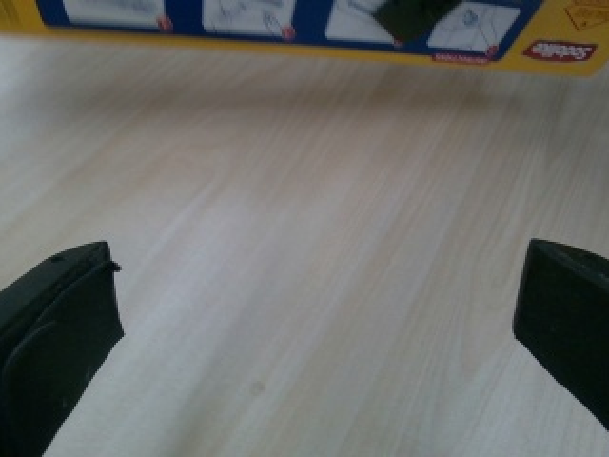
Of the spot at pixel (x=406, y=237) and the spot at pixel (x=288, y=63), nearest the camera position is the spot at pixel (x=406, y=237).
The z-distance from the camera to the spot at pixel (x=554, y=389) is 20.7 cm.
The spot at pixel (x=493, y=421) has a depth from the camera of 19.3 cm.
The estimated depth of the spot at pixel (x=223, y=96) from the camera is 24.6 cm.
